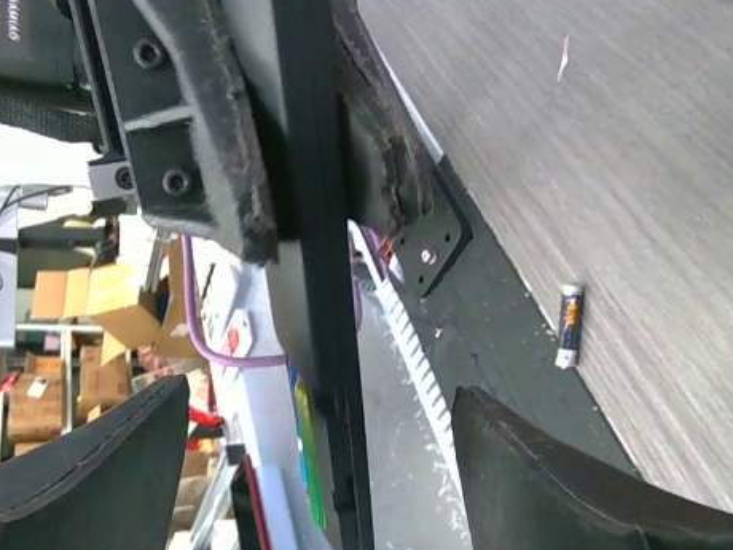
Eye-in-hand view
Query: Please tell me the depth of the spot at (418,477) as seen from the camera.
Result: Close to 44.1 centimeters.
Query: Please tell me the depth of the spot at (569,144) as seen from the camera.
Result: Close to 34.4 centimeters.
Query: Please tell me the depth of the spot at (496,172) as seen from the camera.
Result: Close to 39.5 centimeters.
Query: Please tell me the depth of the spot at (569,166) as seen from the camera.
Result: Close to 34.3 centimeters.
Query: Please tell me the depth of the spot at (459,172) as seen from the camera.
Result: Close to 42.8 centimeters.
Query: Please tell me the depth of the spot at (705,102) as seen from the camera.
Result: Close to 27.7 centimeters.
